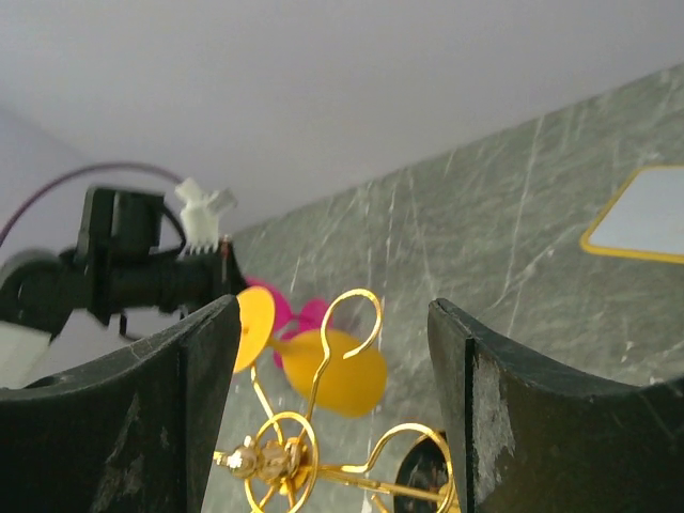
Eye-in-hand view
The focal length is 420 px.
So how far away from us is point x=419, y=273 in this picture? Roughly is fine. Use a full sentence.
Point x=419, y=273 has a depth from the camera of 665 mm.
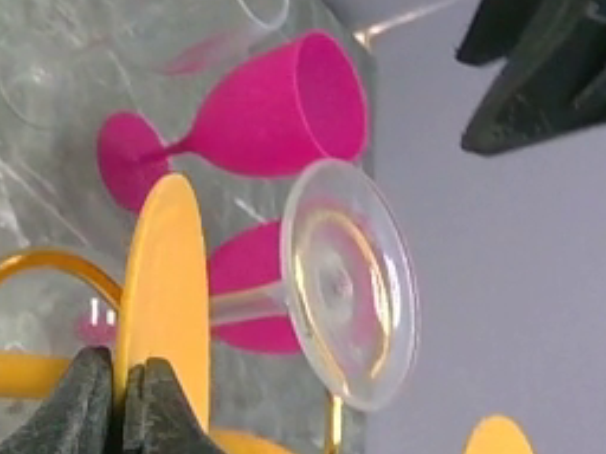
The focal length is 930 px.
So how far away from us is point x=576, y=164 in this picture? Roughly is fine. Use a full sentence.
Point x=576, y=164 has a depth from the camera of 866 mm.
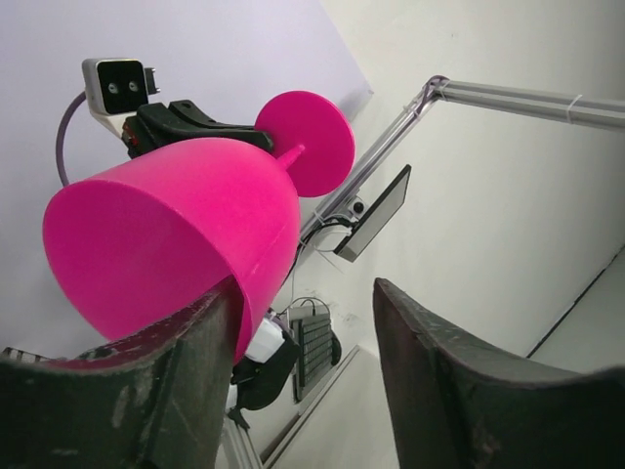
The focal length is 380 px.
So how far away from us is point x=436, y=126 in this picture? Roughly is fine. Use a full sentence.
Point x=436, y=126 has a depth from the camera of 1077 mm.
